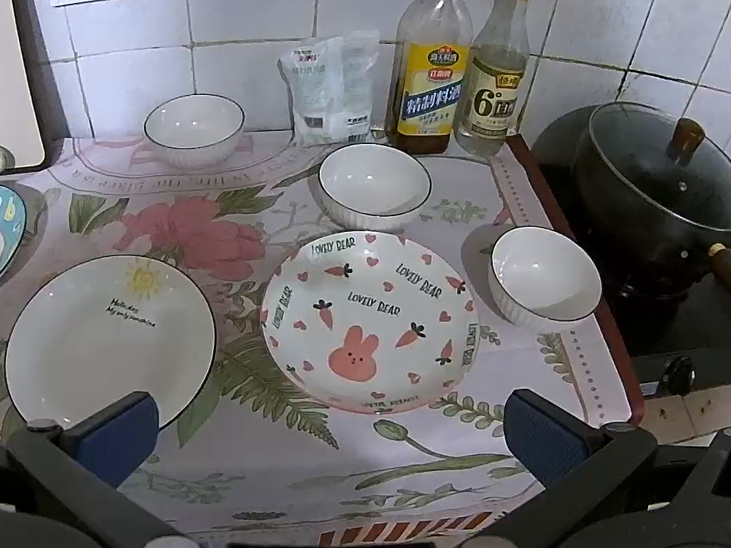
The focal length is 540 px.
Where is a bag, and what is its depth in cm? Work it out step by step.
Position in the image: (333, 84)
Edges: (289, 96), (373, 85)
Apparent size = √((373 − 289)² + (96 − 85)²) = 85 px
True size ≈ 10.3 cm
Depth = focal length × true size / apparent size = 540 × 10.3 / 85 = 65.4 cm
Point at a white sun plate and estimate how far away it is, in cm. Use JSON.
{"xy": [111, 341], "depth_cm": 47.0}
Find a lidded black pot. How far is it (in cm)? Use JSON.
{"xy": [669, 181], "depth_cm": 54.9}
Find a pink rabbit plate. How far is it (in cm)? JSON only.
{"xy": [366, 322], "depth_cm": 50.8}
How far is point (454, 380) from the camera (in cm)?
45.4
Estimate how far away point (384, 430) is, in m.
0.43
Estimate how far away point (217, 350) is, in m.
0.47
